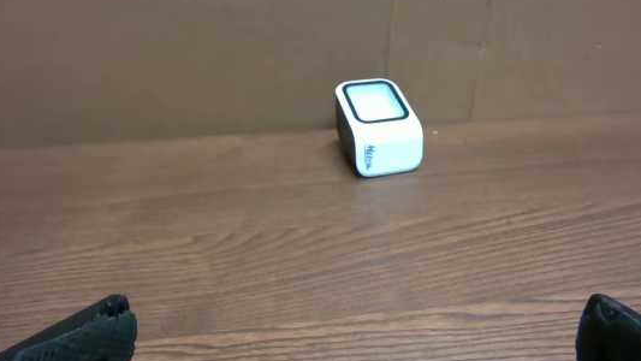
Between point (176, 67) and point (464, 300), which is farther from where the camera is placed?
point (176, 67)

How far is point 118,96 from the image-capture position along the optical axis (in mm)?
595

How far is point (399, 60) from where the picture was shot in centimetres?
59.0

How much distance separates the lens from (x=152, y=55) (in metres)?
0.570

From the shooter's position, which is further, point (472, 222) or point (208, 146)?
point (208, 146)

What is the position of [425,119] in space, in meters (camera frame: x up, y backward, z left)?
(0.100, -0.639, -0.173)

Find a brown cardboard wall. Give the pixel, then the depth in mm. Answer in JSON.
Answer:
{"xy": [188, 36], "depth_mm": 559}

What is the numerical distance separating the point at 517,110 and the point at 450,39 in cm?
17.7

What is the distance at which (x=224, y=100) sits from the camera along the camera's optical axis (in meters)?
0.606

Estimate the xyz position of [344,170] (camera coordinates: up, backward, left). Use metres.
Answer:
(0.013, -0.508, -0.032)

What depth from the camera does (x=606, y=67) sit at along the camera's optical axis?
2.020 feet

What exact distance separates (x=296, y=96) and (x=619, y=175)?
45.4 cm

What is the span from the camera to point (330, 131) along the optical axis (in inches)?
24.24

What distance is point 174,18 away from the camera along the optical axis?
54.6 centimetres

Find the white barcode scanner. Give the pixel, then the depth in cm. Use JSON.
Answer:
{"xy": [379, 126], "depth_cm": 47.1}

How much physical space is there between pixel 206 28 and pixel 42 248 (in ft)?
1.130

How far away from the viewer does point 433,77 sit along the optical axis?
0.606m

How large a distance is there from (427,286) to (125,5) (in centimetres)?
52.5

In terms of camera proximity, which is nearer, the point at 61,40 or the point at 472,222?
the point at 472,222
